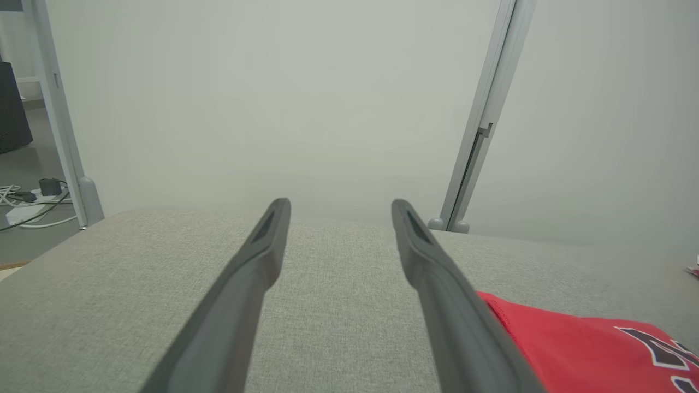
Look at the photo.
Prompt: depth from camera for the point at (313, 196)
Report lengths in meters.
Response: Roughly 0.725 m from the viewpoint.

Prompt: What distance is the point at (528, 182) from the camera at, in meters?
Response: Estimated at 0.679 m.

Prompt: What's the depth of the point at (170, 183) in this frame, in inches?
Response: I'd say 28.7 in.

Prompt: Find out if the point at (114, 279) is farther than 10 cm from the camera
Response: Yes

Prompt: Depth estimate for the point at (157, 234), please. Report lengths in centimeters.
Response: Approximately 35.0 cm.

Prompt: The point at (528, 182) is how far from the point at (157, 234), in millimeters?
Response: roughly 793 mm

